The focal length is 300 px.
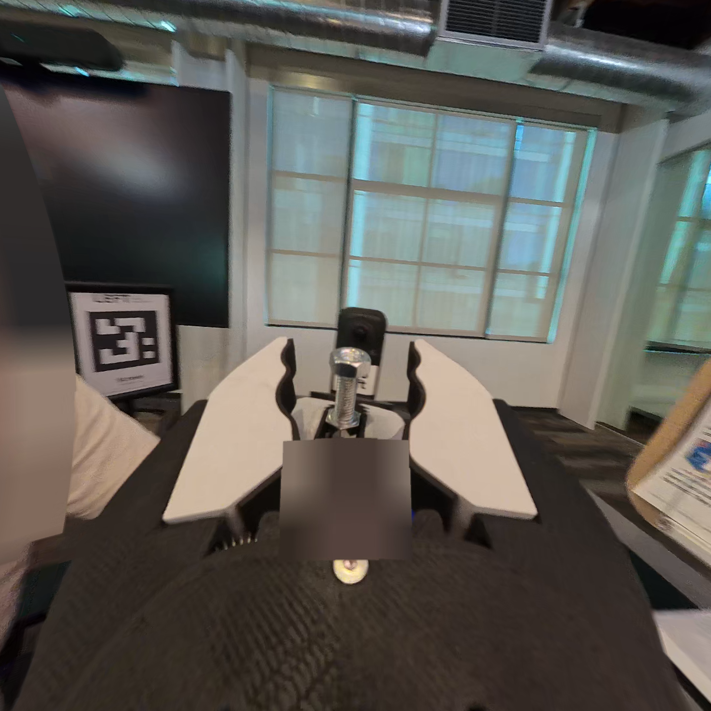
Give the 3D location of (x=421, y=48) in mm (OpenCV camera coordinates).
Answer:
(425, -1963, 1906)

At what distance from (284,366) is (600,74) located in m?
3.20

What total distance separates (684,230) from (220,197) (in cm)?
442.6

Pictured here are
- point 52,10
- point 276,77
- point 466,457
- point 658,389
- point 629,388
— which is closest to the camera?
point 466,457

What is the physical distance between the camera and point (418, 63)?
201.0cm

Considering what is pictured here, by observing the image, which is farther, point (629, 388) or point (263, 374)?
point (629, 388)

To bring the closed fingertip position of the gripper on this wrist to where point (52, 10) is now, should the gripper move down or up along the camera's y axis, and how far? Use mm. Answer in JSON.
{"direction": "up", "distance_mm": 2090}

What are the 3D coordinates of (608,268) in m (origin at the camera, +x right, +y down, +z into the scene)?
(2.360, -0.810, 2.781)

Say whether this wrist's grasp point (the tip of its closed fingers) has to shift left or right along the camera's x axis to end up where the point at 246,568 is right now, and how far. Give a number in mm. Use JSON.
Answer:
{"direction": "left", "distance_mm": 16}

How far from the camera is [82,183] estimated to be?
1206mm

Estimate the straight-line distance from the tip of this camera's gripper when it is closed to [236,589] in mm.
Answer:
109

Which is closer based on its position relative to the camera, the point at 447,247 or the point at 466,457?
the point at 466,457

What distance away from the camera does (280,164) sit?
2642 millimetres

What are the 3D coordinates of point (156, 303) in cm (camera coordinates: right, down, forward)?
(-54.2, -14.2, 81.3)

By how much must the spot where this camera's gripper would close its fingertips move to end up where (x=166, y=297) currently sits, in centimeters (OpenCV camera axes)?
(-52.3, -15.3, 68.1)

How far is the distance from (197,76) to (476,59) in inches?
76.82

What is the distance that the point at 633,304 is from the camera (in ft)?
9.27

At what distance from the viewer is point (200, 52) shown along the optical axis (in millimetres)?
2121

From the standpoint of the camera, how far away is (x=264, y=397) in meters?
0.09

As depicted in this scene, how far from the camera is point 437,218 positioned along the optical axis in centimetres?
285.8

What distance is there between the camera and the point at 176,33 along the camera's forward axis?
6.620ft

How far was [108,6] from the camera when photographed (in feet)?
5.79

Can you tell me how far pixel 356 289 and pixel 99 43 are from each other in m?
2.12

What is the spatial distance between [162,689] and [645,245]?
3.95 m

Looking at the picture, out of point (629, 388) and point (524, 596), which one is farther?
point (629, 388)

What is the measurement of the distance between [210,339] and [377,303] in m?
1.56

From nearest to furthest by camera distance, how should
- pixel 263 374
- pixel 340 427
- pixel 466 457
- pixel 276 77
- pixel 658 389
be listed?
pixel 466 457, pixel 263 374, pixel 340 427, pixel 276 77, pixel 658 389
